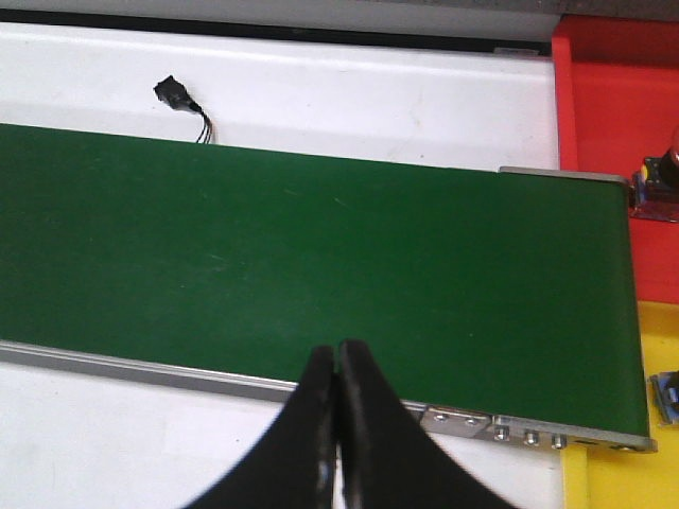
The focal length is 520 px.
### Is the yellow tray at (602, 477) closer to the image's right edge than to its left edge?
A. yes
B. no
A. yes

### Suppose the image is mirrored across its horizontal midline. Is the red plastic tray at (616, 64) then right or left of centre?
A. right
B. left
A. right

